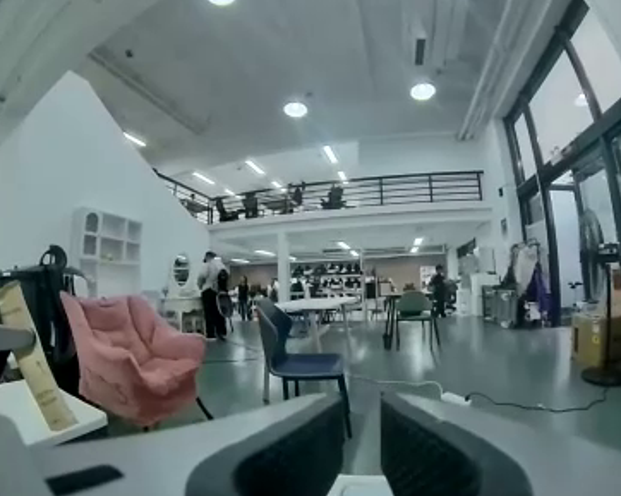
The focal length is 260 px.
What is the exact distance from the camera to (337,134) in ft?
22.195

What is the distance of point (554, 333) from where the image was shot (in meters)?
2.491

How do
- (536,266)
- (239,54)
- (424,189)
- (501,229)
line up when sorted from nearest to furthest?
(536,266)
(501,229)
(239,54)
(424,189)

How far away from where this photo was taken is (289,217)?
21.972 ft

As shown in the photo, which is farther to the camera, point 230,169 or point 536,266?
point 230,169

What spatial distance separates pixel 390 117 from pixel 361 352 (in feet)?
19.137

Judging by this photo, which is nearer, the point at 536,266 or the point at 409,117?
the point at 536,266

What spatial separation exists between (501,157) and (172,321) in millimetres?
6914

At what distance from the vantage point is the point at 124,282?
3.344m

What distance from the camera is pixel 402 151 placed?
20.641 feet

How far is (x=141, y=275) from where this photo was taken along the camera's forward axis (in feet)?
11.952

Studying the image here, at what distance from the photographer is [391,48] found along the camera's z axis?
4600 mm

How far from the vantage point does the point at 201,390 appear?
2121 millimetres

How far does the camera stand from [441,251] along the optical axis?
696.0 centimetres

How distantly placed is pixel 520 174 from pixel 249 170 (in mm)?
8245

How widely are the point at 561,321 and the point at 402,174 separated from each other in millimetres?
4839

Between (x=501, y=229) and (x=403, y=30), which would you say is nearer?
(x=403, y=30)

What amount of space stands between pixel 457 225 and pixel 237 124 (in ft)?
21.895

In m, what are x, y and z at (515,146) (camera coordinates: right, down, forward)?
(4.148, -2.245, 4.201)

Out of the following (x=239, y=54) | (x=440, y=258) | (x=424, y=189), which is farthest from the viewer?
(x=440, y=258)

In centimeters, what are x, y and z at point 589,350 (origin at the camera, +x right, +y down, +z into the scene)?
(243.2, 89.1, 136.6)

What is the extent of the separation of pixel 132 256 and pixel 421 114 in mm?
6794

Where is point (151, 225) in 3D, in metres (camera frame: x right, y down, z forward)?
(-2.516, -0.375, 3.940)
